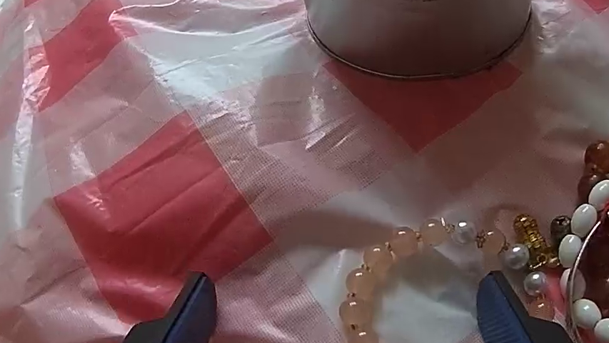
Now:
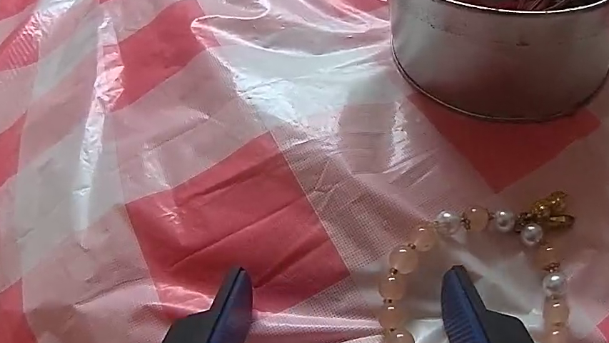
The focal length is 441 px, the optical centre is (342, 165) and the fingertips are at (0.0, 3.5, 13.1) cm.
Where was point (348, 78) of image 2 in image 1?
[264, 53]
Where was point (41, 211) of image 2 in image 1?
out of view
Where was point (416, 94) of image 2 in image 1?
[332, 62]
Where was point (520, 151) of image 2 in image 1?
[438, 108]
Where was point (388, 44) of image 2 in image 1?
[303, 16]
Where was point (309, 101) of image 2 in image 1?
[225, 78]
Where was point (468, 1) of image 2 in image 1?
out of view
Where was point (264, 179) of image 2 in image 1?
[182, 156]
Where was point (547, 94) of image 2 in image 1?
[463, 49]
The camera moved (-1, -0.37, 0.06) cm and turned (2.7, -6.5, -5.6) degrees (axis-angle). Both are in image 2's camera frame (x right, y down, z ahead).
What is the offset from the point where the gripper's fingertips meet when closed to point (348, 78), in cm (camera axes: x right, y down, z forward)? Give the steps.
Same point in image 1: (264, 53)
Lens distortion: too large to triangulate
Depth ≈ 16.8 cm
Right of the camera = (x - centre x) · depth / focal length = (348 - 342) · 16.8 / 441 = 0.2 cm
Down from the camera = (y - centre y) · depth / focal length = (78 - 165) · 16.8 / 441 = -3.3 cm
From the fingertips = (right, down, depth) - fingertips = (0.2, -3.3, 16.8) - (0.0, 3.5, 13.1) = (0.2, -6.8, 3.7) cm
Would the fingertips close on that exact spot? no
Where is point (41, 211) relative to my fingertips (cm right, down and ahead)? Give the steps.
Same point in image 1: out of view, so can't triangulate
Depth ≈ 14.2 cm
Right of the camera ≈ -11.8 cm
Down from the camera ≈ 1.8 cm
From the fingertips = (right, down, depth) - fingertips = (-11.8, 1.8, 14.2) - (0.0, 3.5, 13.1) = (-11.8, -1.7, 1.1) cm
Would the fingertips close on that exact spot? no
